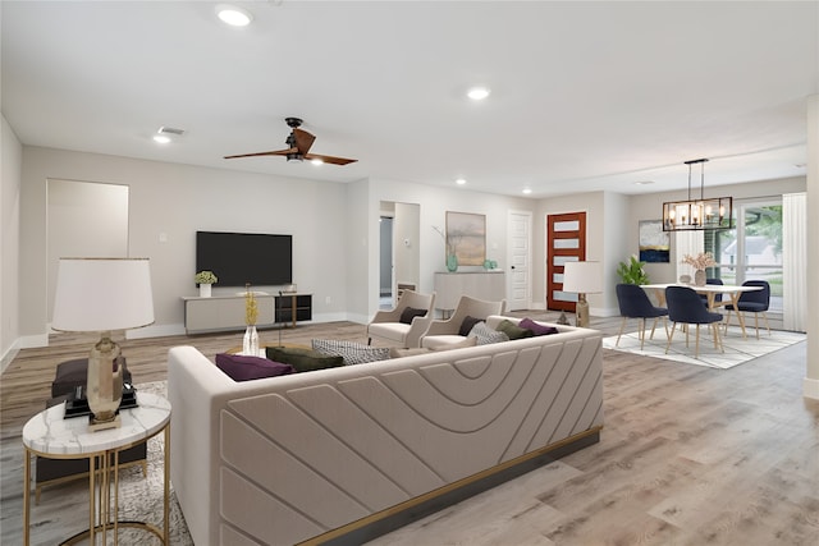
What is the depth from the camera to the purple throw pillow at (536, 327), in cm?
280.9
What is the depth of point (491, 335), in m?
2.567
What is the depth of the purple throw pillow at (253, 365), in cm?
178.5
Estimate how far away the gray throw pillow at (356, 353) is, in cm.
206.6
